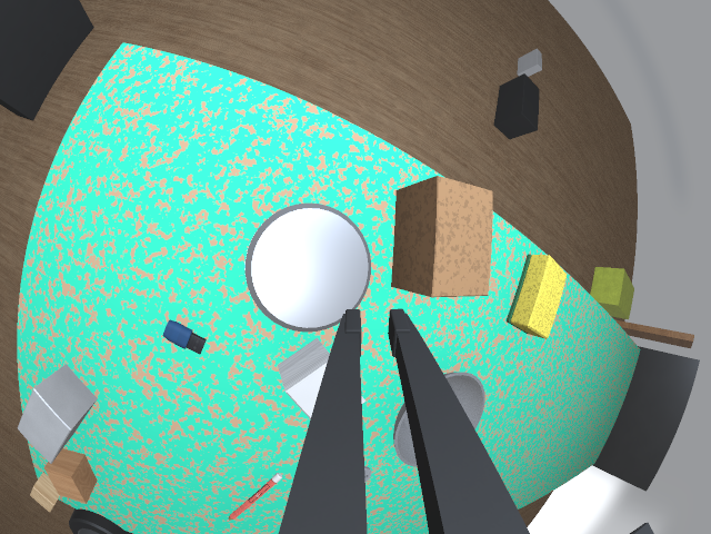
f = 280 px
Out of the spot at (564, 200) and the pencil located at (256, 496), the one further from the camera is the spot at (564, 200).
The camera sees the can located at (308, 267) at a depth of 18 cm.
The distance between the camera and the sponge located at (538, 296) comes out to 27 cm.
Straight-line distance, the plug located at (183, 337) to the box located at (442, 238): 19 cm.
From the pencil located at (256, 496) to the sponge located at (538, 296) it is 36 cm.
The range from the camera to the spot at (298, 276) is 17 cm.
